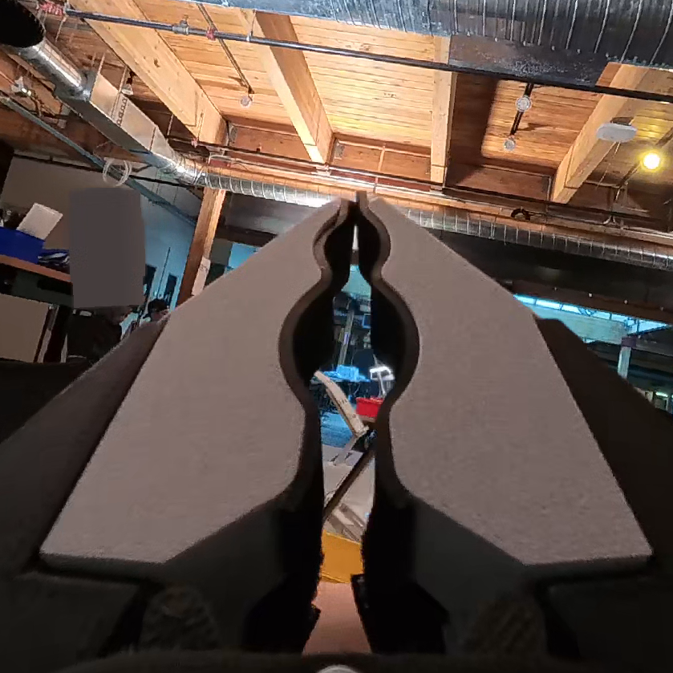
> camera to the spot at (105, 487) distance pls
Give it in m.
~0.076 meters
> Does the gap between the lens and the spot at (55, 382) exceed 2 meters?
No
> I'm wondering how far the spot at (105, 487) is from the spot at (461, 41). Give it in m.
~3.071 meters
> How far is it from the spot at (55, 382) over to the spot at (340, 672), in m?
~1.376 meters
